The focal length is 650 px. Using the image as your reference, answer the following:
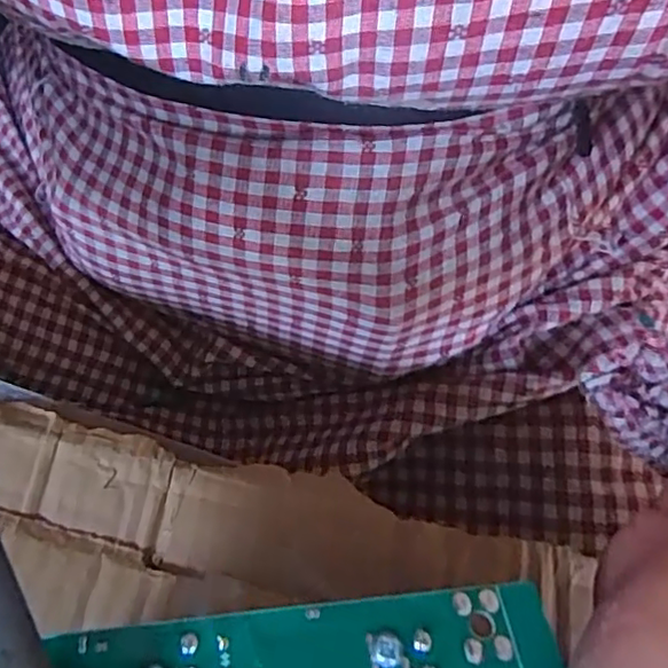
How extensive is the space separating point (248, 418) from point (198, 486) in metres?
0.15

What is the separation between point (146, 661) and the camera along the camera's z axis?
0.405 feet

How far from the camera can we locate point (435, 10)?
0.16 metres

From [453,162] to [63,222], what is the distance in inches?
6.62

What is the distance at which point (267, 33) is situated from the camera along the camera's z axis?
166mm

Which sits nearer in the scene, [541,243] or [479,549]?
[479,549]

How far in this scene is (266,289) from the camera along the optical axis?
0.860 feet

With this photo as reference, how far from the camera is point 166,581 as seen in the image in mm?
189

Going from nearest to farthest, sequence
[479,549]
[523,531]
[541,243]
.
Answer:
[479,549] < [541,243] < [523,531]

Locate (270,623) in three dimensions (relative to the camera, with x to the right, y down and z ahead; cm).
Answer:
(-1.3, 5.2, 12.7)

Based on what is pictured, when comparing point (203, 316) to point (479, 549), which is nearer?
point (479, 549)

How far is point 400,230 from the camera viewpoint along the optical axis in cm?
24.5

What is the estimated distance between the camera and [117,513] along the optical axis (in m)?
0.20

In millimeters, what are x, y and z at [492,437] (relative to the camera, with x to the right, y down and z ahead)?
(65, 42, 314)

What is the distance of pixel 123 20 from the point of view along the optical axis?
6.62 inches

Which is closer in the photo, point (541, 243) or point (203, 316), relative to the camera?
point (541, 243)

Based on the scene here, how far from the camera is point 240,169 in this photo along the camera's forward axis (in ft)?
0.76

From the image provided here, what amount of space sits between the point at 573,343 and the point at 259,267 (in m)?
0.15

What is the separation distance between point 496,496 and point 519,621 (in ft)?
0.60

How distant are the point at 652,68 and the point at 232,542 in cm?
17.4

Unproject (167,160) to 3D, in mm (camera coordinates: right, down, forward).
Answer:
(-66, -69, 244)

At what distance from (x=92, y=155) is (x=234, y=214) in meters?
0.08

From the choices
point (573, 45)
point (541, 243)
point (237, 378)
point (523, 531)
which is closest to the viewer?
point (573, 45)
